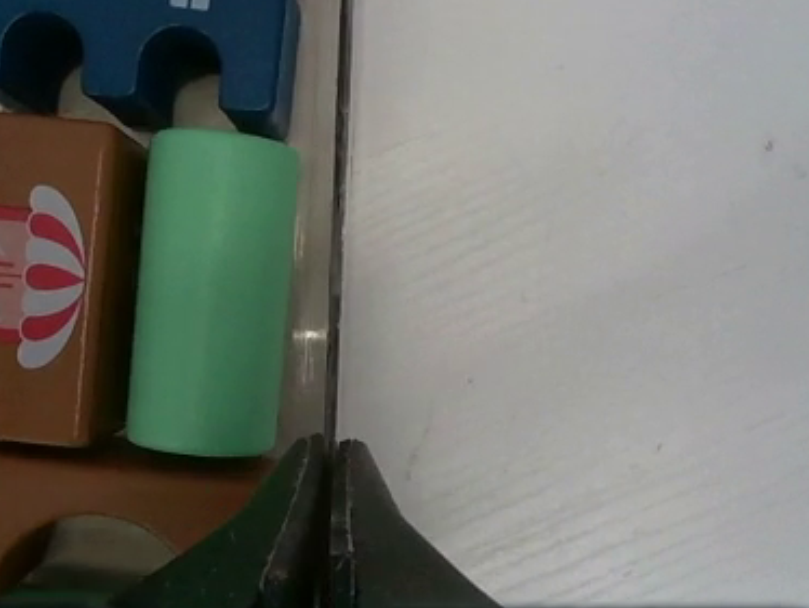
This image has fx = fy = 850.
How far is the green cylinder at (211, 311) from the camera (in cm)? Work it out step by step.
Physical size ≈ 5.9 cm
Endpoints: (200, 455), (227, 132)
Apparent size = √((227 - 200)² + (455 - 132)²) = 324 px
Distance = focal length · physical size / apparent size = 850 · 5.9 / 324 = 15.5 cm
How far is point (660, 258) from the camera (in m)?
0.19
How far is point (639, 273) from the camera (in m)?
0.19
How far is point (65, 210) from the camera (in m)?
0.15
